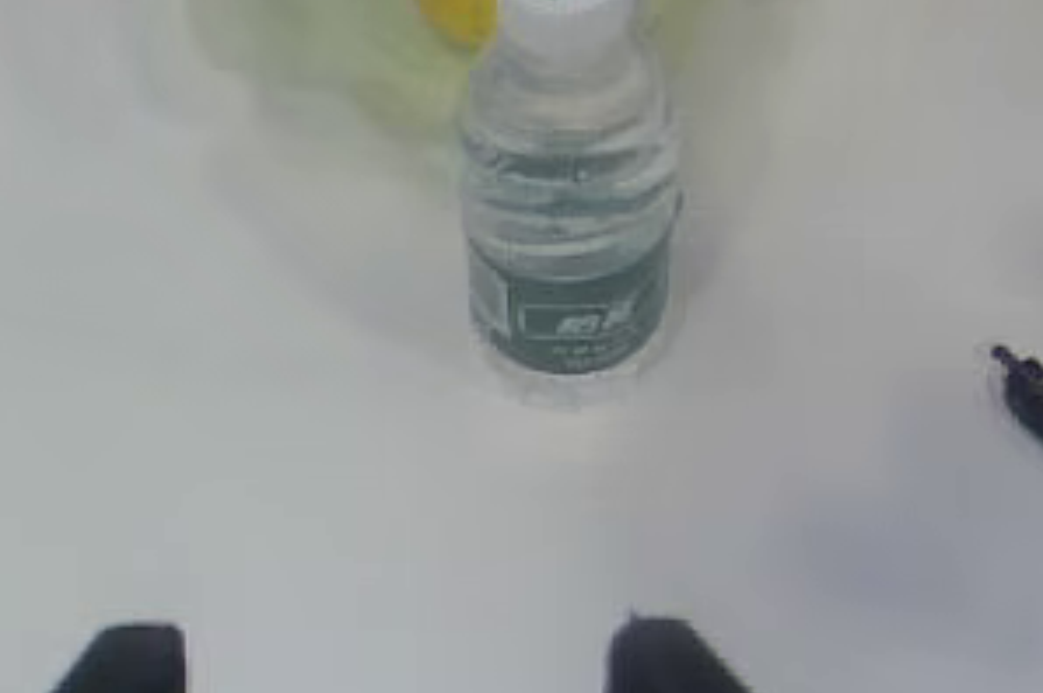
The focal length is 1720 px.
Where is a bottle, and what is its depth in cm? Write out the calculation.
Location: (572, 194)
Opposite edges: (463, 155), (677, 155)
Span in pixels = 677 − 463 = 214 px
Actual span ≈ 5.4 cm
Distance from the camera = focal length × actual span ÷ span in pixels = 1720 × 5.4 ÷ 214 = 43.4 cm
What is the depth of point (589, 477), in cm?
51.3
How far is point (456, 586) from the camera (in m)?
0.500
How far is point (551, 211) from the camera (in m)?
0.435
